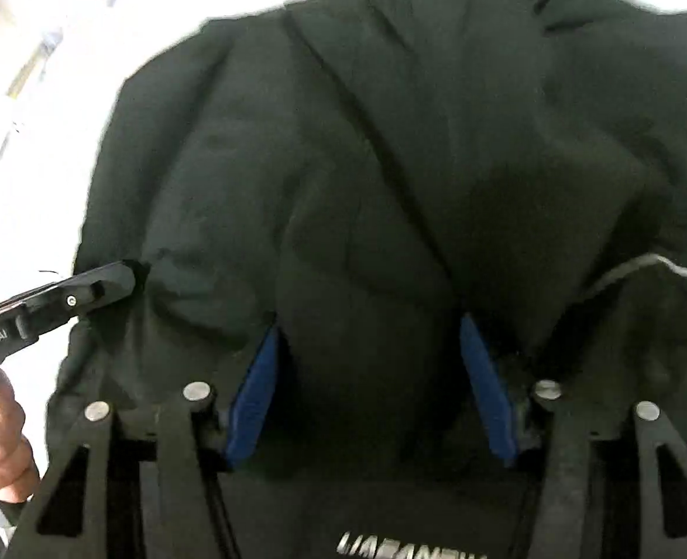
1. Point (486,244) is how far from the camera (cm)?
10.5 cm.
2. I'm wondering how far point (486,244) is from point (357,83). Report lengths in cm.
7.5 cm.
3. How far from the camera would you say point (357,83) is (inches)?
4.7 in.
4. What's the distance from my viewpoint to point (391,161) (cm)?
11.5 cm.
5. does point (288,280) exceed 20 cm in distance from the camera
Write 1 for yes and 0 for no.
0
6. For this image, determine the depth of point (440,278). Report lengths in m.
0.110 m.
